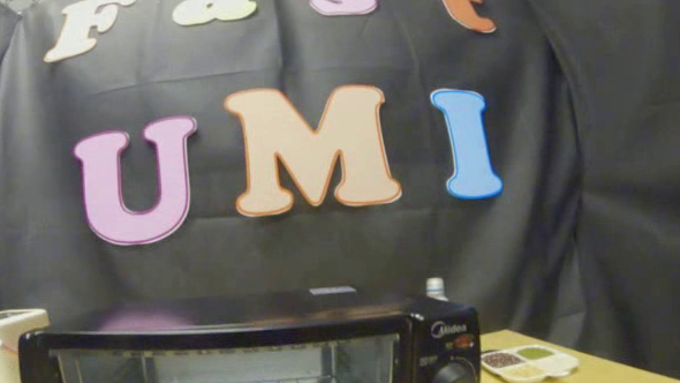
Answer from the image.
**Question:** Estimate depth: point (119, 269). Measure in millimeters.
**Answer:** around 703mm

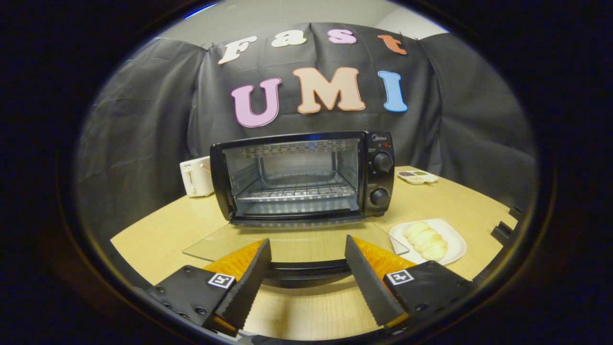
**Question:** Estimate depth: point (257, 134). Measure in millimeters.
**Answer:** around 781mm

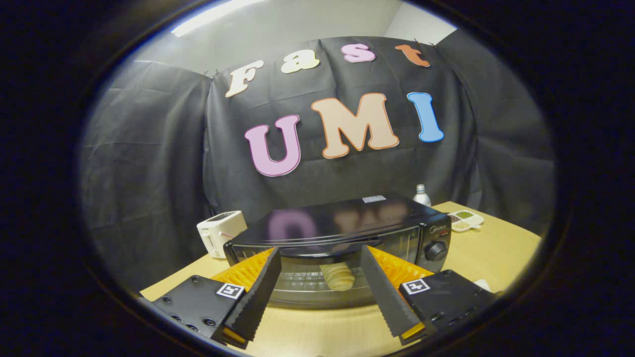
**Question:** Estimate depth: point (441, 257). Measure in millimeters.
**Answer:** around 170mm

